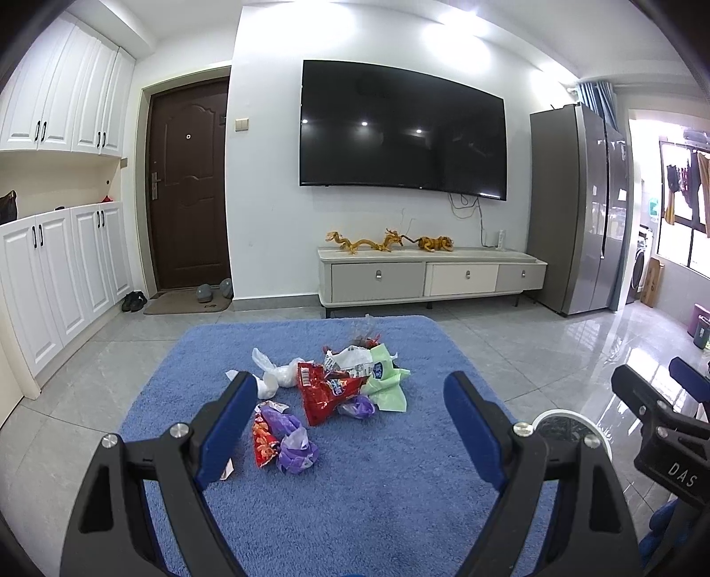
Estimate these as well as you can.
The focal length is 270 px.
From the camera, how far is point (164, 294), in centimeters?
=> ~209.1 cm
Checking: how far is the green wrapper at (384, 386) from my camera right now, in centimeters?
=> ~36.0 cm
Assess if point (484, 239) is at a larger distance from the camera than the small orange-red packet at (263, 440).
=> yep
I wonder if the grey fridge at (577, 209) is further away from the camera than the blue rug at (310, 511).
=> yep
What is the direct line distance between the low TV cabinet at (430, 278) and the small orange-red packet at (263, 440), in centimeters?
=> ~155.8 cm
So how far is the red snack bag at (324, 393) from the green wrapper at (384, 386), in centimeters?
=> ~8.4 cm
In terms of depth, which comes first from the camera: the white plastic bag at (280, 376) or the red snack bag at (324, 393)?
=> the red snack bag
